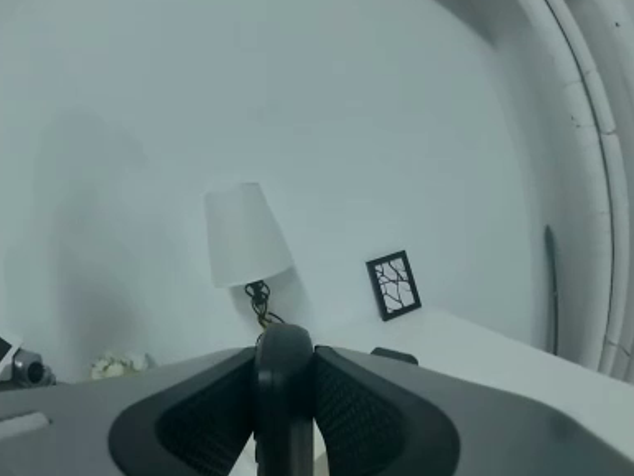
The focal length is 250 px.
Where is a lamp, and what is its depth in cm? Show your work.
Pixel: (247, 246)
Opposite edges: (211, 260), (288, 250)
Size in the image = √((288 - 211)² + (260 - 250)²) = 78 px
Real size ≈ 14.2 cm
Depth = focal length × real size / size in the image = 250 × 14.2 / 78 = 45.5 cm
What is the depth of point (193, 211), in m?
0.54
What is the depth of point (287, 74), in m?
0.58
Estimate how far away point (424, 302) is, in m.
0.63
